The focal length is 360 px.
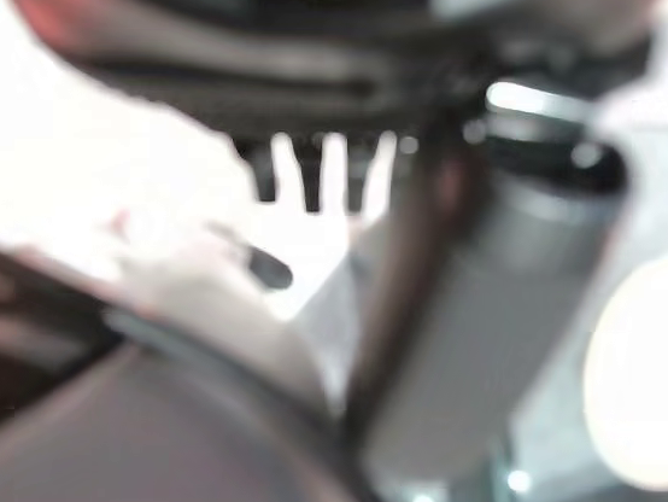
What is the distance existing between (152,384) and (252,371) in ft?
0.06

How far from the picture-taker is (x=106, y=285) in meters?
0.09

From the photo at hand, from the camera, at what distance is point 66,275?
0.293ft

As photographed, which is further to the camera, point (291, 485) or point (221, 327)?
point (221, 327)

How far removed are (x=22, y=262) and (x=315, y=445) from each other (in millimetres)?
92

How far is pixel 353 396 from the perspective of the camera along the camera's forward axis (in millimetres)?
82

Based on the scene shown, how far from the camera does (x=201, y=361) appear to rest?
7.4cm

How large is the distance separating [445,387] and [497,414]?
0.01 m

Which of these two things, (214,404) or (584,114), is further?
(214,404)

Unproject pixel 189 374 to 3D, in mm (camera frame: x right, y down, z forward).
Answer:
(-28, 24, 72)

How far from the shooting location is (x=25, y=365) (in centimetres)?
13.1

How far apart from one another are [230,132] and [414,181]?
0.04m

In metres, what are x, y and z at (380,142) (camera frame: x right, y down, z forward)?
(0.012, -0.027, 0.090)

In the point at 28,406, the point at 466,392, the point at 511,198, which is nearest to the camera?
the point at 511,198

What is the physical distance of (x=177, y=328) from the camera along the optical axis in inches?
3.07

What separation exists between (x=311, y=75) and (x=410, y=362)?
50 millimetres

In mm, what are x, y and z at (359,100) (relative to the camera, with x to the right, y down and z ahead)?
(4, -23, 55)

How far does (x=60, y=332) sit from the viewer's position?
0.432 feet

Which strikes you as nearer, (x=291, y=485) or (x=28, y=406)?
(x=291, y=485)

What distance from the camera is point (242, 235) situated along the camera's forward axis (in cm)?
57.6

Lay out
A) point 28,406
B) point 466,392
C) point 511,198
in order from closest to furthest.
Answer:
point 511,198
point 466,392
point 28,406

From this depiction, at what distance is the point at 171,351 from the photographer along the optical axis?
2.90 inches

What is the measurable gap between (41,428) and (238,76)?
4.09 inches
